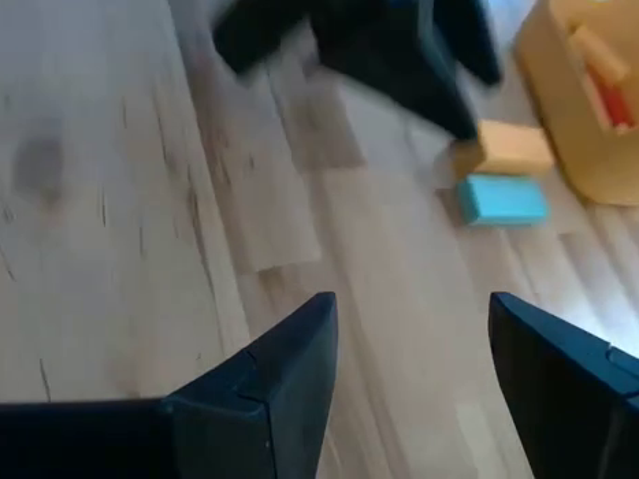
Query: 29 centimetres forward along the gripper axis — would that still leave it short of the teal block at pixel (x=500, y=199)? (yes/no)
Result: no
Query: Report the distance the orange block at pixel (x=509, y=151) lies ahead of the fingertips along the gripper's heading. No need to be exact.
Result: ~18 centimetres
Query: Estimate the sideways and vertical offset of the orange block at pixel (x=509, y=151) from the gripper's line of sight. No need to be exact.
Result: right 7 centimetres, then up 1 centimetre
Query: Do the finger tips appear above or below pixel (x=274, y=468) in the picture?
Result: above
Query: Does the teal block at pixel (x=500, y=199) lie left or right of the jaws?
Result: right
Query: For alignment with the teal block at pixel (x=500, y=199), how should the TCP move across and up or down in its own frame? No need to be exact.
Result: right 7 centimetres, then down 2 centimetres
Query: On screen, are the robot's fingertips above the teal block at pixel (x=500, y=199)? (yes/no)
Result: no
